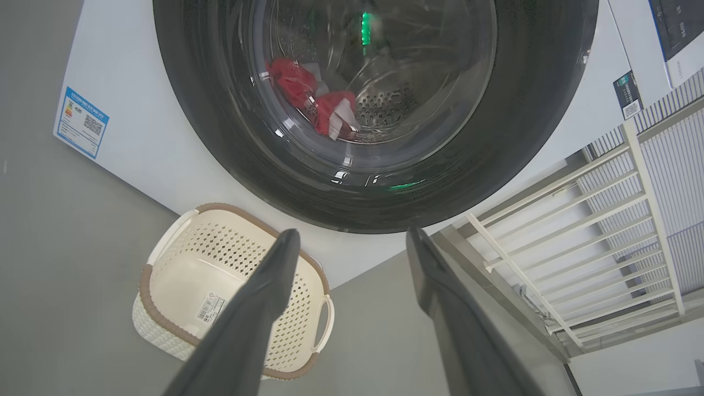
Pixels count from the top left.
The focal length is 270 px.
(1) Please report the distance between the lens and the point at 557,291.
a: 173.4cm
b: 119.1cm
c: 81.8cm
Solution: a
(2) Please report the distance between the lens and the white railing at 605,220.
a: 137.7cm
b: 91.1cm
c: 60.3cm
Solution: a
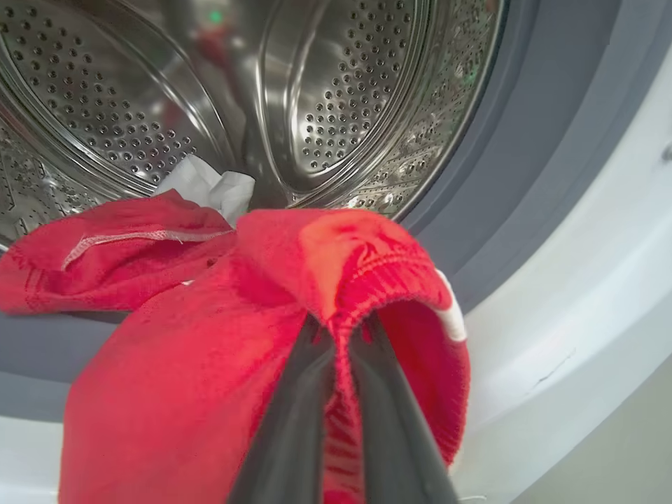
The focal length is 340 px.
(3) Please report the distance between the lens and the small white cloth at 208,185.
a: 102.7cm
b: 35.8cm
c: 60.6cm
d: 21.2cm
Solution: b
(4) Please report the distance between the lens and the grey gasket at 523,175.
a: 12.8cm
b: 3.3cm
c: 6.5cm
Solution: a
